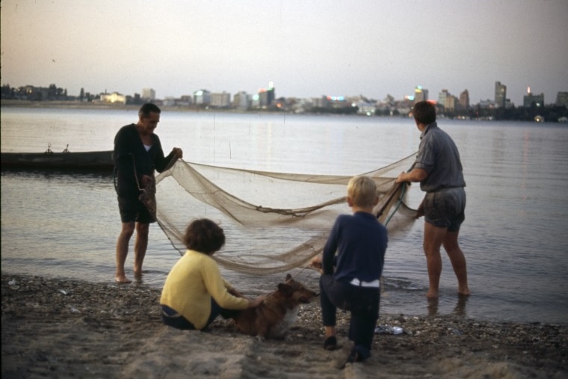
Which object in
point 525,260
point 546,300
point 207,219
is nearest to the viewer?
point 207,219

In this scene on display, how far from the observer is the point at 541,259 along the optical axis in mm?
10695

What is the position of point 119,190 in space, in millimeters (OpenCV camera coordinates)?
(-1859, 17, 7148)

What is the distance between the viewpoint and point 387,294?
793cm

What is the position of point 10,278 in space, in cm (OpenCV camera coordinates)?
(-337, 109, 775)

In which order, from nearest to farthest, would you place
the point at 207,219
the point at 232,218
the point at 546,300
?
the point at 207,219
the point at 232,218
the point at 546,300

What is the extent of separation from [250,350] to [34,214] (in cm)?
1021

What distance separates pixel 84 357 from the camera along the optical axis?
14.2ft

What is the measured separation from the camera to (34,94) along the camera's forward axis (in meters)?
9.23

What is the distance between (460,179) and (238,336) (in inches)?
119

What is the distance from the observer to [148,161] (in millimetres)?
7203

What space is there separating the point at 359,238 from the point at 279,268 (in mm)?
2103

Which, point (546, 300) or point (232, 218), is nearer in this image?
point (232, 218)

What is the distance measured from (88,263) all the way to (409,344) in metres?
5.45

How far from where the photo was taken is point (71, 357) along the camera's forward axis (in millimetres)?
4320

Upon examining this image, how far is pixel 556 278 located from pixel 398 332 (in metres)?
4.64

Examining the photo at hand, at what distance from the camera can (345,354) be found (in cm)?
475

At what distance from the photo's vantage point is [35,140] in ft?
126

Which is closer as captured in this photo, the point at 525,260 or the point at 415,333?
the point at 415,333

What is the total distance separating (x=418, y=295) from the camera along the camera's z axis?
7922mm

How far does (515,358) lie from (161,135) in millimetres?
53692

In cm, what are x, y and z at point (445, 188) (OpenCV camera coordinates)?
(169, -1, 657)

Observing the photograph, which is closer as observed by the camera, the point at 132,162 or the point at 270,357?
the point at 270,357
